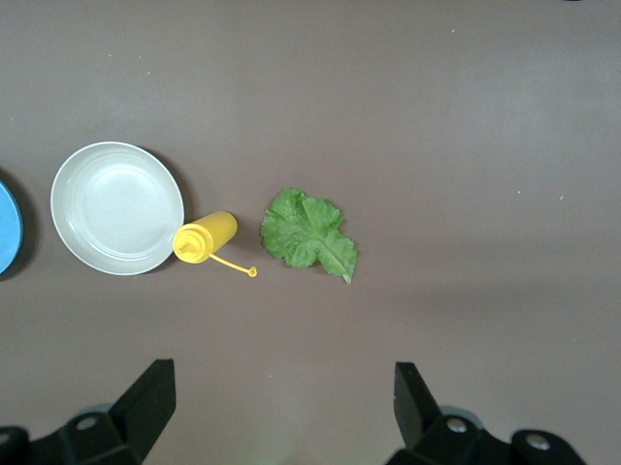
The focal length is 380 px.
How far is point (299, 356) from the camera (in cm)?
61.7
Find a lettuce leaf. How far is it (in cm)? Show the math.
Position in the image: (310, 233)
Endpoints: (263, 218), (354, 245)
Span in the image = √((354 - 263)² + (245 - 218)²) = 95 px
Actual span ≈ 14.4 cm
Depth = focal length · actual span / span in the image = 380 · 14.4 / 95 = 57.6 cm
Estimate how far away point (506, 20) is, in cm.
51.2
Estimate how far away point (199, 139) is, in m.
0.552
